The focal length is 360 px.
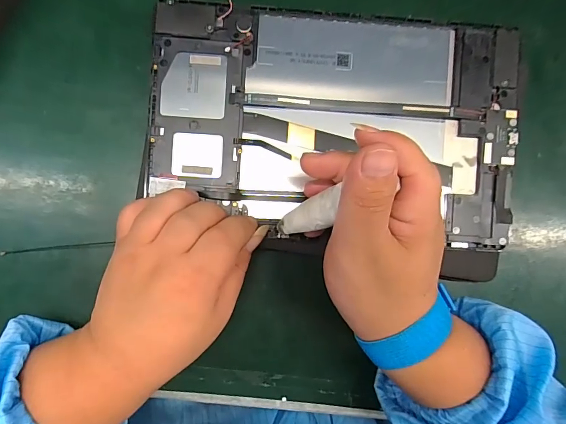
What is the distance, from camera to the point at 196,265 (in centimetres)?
18.4

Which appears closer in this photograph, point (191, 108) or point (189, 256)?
point (189, 256)

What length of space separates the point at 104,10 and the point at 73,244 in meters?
0.16

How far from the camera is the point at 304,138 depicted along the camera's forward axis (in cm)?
24.3

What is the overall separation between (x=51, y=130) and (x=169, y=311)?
16.6 centimetres

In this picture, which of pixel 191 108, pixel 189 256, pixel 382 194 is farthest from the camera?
pixel 191 108

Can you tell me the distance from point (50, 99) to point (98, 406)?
0.20 meters

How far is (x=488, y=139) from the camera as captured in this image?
25.5 centimetres

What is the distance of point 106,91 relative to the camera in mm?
252

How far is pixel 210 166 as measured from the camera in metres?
0.23

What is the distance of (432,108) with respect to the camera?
0.823ft

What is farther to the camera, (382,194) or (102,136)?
(102,136)

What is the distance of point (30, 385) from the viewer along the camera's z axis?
0.574 ft

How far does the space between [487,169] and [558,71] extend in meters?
0.11

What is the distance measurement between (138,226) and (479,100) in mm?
233

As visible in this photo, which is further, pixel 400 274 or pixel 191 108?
pixel 191 108

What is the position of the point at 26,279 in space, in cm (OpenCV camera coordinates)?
(-18.0, 4.8, 23.9)

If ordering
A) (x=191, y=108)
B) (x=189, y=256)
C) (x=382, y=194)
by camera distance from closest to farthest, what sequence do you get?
(x=382, y=194) < (x=189, y=256) < (x=191, y=108)

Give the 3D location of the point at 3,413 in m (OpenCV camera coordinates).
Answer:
(-0.134, 0.096, 0.158)

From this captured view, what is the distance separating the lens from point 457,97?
10.01 inches

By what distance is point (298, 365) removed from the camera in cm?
25.9

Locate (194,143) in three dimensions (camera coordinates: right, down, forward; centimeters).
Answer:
(-5.8, -4.4, 23.4)

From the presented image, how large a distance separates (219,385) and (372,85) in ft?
0.77
